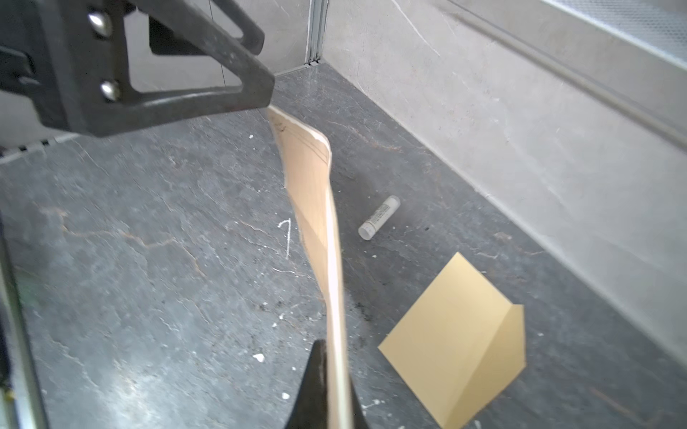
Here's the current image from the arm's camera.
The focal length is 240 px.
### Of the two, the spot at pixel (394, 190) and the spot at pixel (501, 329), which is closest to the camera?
the spot at pixel (501, 329)

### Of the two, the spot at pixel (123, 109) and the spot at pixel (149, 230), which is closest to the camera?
the spot at pixel (123, 109)

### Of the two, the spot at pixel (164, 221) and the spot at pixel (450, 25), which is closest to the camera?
the spot at pixel (164, 221)

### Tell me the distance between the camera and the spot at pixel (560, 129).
400 mm

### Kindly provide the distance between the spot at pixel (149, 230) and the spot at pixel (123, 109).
330 mm

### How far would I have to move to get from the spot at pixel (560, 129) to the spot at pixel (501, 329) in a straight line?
322 mm

